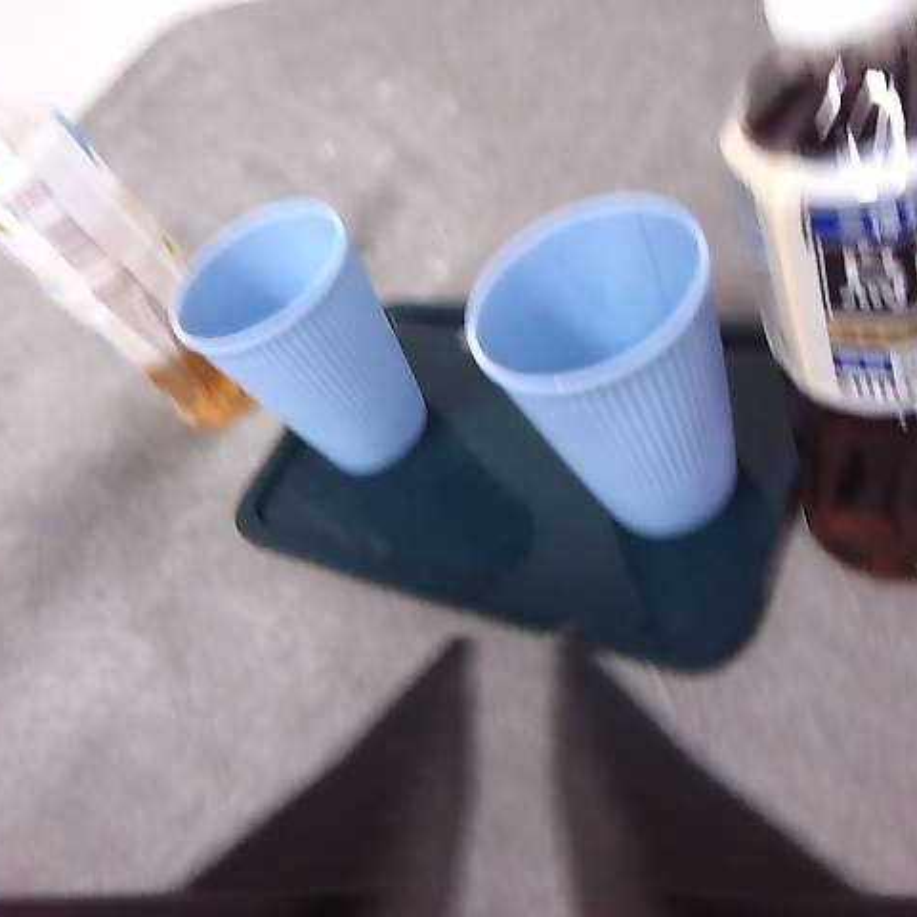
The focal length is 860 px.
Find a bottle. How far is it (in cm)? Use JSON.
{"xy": [27, 176], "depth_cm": 34.6}
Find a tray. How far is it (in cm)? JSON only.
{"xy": [482, 526], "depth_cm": 36.4}
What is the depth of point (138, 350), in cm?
41.7
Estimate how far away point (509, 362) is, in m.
0.294
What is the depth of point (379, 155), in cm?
57.7
